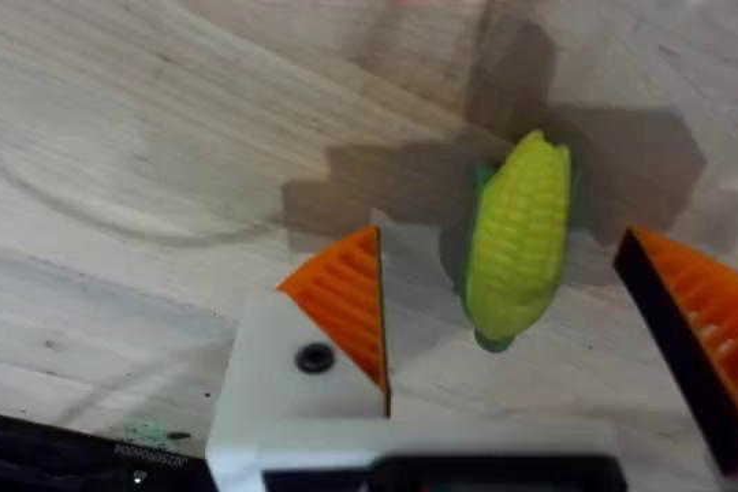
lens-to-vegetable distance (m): 0.171
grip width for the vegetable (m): 0.032
